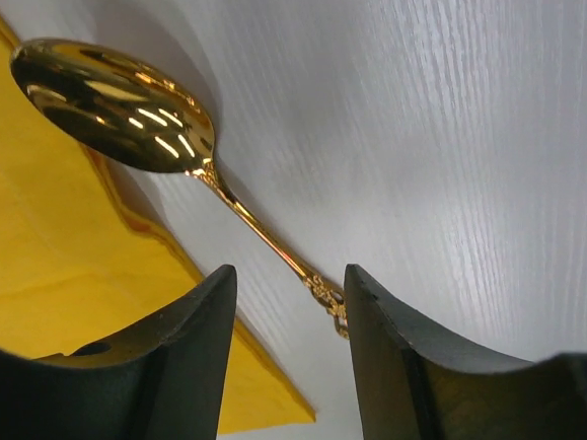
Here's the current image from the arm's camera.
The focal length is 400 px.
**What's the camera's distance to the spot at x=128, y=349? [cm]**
7.4

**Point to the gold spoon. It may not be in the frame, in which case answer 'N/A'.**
x=117, y=103

